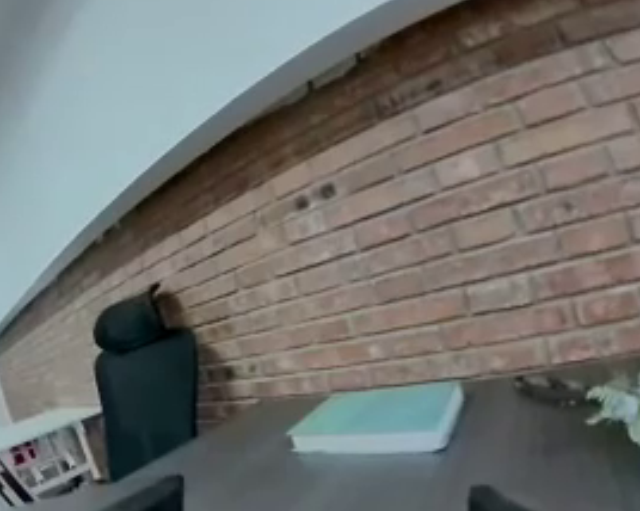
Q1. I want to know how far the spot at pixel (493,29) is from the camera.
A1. Close to 22.7 in.

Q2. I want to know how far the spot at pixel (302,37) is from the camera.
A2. Close to 24.7 in.

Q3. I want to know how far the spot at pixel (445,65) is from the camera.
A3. Close to 24.8 in.

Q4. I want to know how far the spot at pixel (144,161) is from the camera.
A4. Close to 35.1 in.

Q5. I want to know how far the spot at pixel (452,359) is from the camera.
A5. Close to 25.3 in.

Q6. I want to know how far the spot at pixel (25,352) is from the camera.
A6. Close to 83.2 in.

